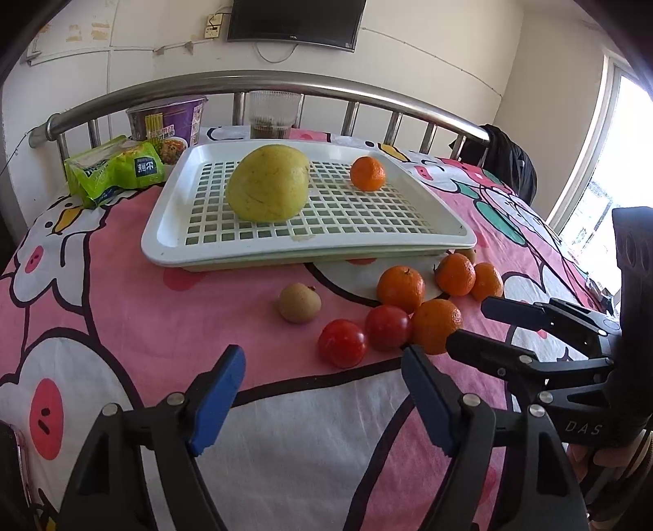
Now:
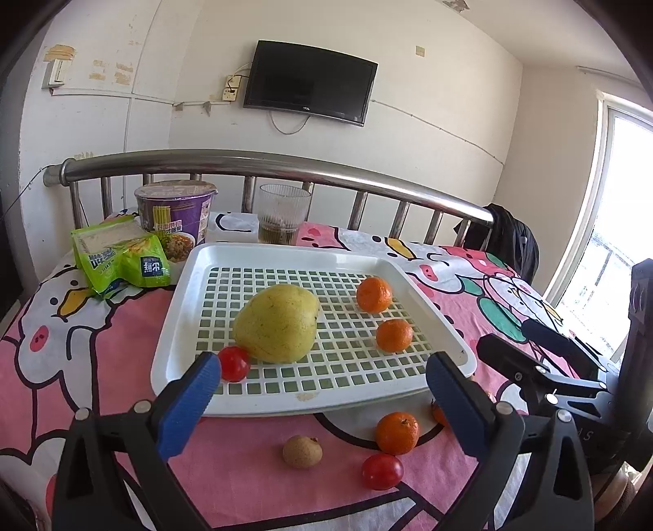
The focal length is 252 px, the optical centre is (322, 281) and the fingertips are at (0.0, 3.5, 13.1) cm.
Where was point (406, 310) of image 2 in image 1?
[401, 193]
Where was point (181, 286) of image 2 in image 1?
[175, 174]
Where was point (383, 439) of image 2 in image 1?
[385, 293]
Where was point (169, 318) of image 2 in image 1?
[162, 195]
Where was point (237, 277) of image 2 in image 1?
[230, 168]
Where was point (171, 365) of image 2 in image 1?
[163, 229]
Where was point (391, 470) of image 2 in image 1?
[397, 323]
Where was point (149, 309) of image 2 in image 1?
[143, 202]
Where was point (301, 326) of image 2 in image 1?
[292, 171]
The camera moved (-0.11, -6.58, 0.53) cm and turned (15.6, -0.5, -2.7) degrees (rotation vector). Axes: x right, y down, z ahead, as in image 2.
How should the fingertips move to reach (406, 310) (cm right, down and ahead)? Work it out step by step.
Match in image 1: (401, 193)
Lens distortion: too large to triangulate
Depth ≈ 33.9 cm
Right of the camera ≈ 11.7 cm
Down from the camera ≈ 4.0 cm
Offset = (right, down, depth) - fingertips = (11.7, 4.0, 33.9) - (0.0, 3.5, 13.1) = (11.7, 0.5, 20.8) cm
Would closing now pinch that exact spot? no
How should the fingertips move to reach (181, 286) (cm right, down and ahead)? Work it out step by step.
Match in image 1: (175, 174)
Lens distortion: too large to triangulate
Depth ≈ 23.8 cm
Right of the camera ≈ -15.0 cm
Down from the camera ≈ 0.5 cm
Offset = (right, down, depth) - fingertips = (-15.0, 0.5, 23.8) - (0.0, 3.5, 13.1) = (-15.0, -3.0, 10.7) cm
Would closing now pinch that exact spot? no
